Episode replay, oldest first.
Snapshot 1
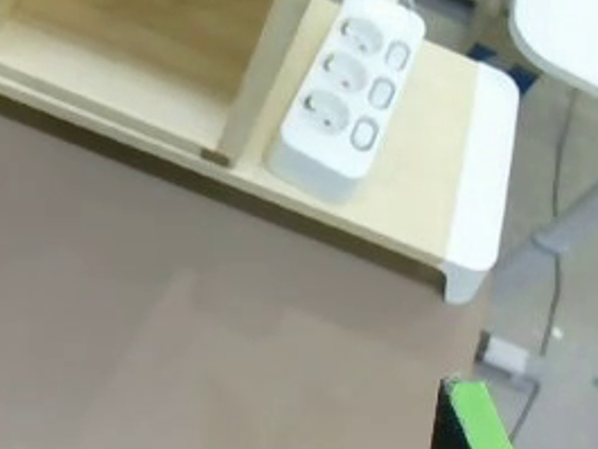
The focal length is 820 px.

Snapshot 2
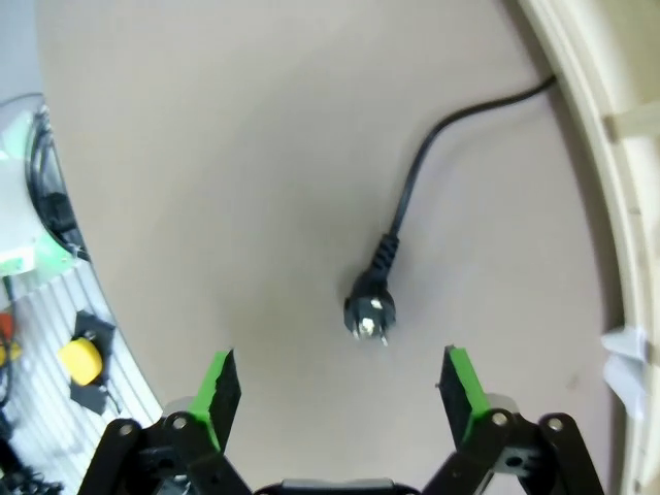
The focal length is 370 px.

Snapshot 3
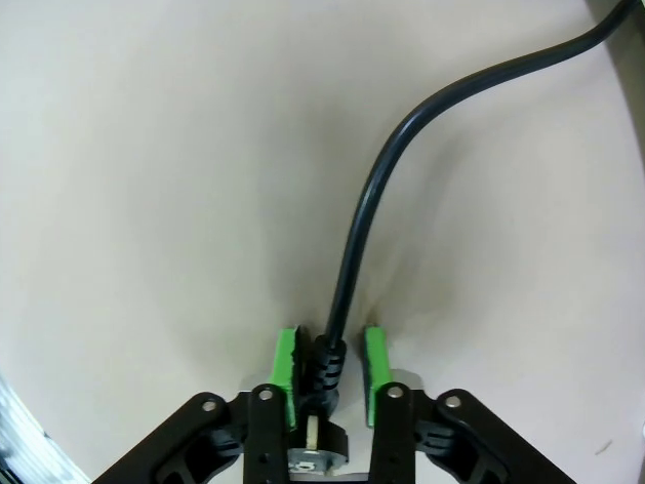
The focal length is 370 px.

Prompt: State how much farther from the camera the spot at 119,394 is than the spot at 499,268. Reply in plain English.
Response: Estimated 2.7 cm.

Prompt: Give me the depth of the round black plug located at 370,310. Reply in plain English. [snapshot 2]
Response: 24.2 cm.

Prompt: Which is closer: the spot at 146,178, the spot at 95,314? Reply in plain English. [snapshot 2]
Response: The spot at 146,178 is closest.

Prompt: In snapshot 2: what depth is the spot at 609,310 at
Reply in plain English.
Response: Roughly 27.9 cm from the viewpoint.

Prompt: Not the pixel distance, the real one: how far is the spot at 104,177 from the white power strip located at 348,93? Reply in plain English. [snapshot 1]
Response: My estimate is 19.3 cm.

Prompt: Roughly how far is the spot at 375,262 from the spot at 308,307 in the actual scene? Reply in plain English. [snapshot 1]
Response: 7.0 cm or so.

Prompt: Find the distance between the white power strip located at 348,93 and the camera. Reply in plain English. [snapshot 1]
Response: It's about 59.0 cm away.

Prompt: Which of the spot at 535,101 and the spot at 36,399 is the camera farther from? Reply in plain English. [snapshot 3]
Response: It's the spot at 36,399.

